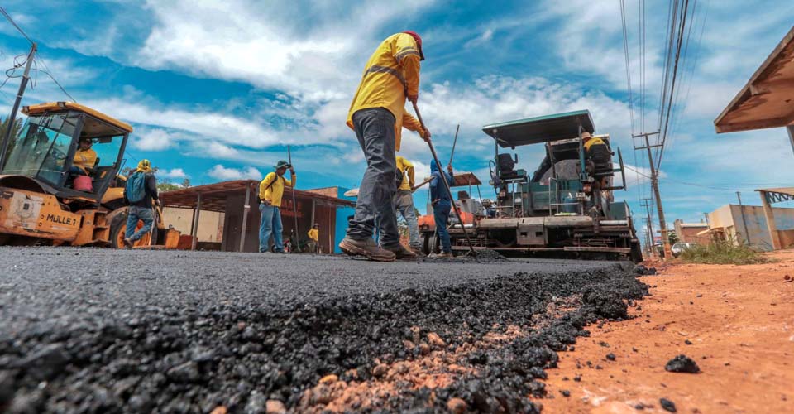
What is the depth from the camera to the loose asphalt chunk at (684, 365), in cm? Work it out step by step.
Opposite edges: (664, 366), (700, 368)
True size across the view ≈ 9.7 cm
Size in pixels = sqrt((700 - 664)^2 + (368 - 366)^2) = 36 px
Focal length ≈ 360 px
Depth = focal length * true size / size in pixels = 360 * 9.7 / 36 = 97.0 cm
